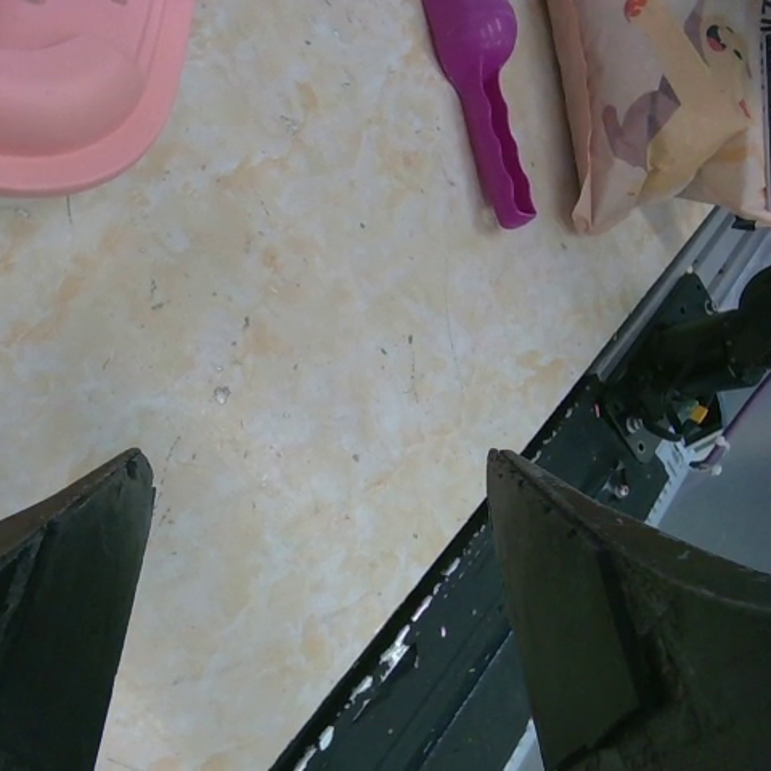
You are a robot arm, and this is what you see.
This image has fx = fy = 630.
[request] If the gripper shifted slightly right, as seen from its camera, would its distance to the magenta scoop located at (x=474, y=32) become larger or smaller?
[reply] Smaller
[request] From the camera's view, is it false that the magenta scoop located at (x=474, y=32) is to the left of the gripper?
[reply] Yes
